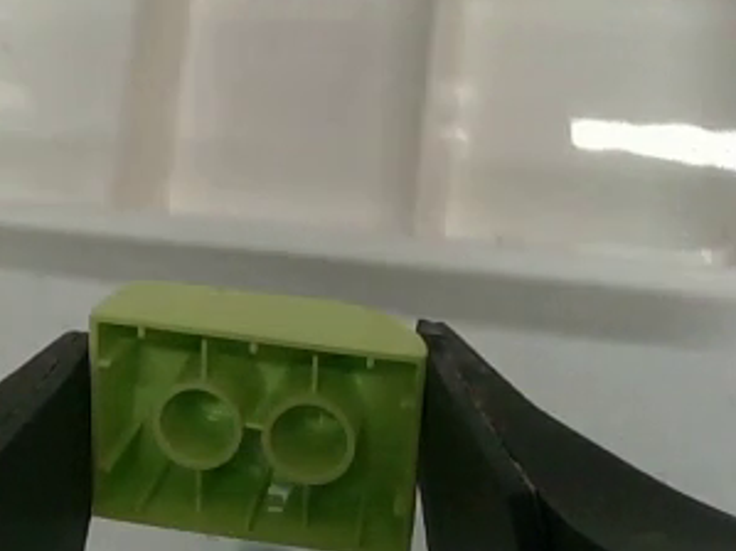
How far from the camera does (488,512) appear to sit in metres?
0.086

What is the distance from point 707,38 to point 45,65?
20.5cm

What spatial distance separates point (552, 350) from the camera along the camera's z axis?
275mm

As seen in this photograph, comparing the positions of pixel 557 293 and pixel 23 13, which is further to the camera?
pixel 23 13

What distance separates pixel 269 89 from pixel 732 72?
13.0 cm

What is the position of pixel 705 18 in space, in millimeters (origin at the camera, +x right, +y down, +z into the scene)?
(91, -70, 267)

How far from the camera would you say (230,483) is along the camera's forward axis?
132 mm

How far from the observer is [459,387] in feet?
0.375

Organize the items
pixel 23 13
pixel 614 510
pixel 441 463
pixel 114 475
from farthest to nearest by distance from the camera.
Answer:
pixel 23 13, pixel 114 475, pixel 441 463, pixel 614 510

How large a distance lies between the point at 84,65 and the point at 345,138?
0.307ft

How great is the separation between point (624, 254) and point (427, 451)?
16.0 centimetres

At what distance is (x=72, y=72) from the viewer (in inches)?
12.25

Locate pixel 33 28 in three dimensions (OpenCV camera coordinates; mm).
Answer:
(-113, -83, 316)

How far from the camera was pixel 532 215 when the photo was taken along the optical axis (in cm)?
27.4

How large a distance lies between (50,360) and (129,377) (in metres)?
0.011

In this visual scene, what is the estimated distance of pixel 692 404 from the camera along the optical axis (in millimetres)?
267

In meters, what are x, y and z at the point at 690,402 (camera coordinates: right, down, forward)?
(0.085, 0.033, 0.267)

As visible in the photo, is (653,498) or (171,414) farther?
(171,414)

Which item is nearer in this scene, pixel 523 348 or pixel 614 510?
pixel 614 510

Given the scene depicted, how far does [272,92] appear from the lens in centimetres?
29.3

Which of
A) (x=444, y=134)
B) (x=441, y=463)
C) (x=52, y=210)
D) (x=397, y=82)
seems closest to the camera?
(x=441, y=463)

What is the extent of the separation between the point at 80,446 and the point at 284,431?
0.026 m

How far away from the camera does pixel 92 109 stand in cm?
30.9
